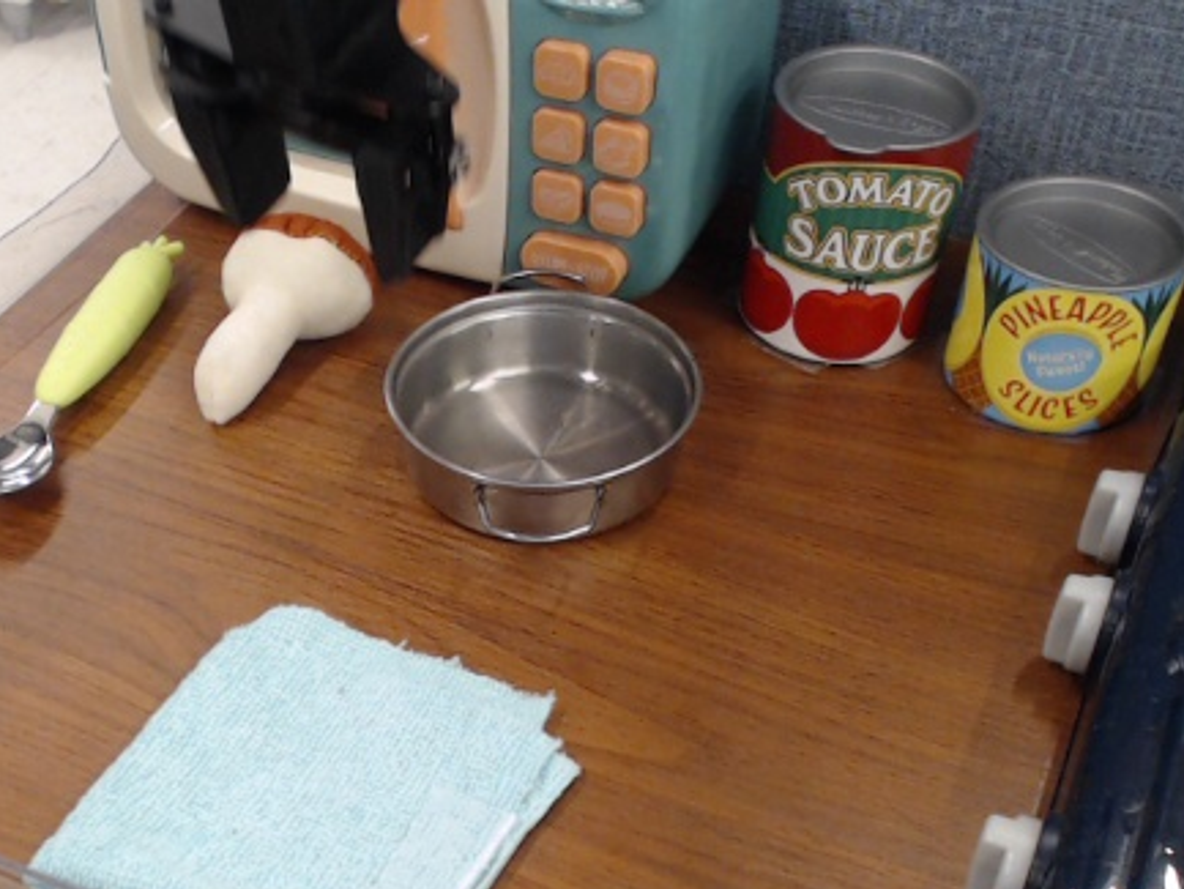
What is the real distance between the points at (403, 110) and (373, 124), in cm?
2.6
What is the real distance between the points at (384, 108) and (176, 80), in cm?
7.4
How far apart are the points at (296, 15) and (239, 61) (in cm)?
3.2
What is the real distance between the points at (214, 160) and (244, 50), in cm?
4.8
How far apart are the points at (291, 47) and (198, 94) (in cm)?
5.0
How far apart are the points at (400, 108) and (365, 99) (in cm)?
1.0
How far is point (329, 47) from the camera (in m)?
0.44
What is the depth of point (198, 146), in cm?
48.7
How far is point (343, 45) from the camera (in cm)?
44.6
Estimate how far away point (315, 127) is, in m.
0.47
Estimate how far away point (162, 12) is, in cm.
46.8
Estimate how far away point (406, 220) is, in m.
0.46
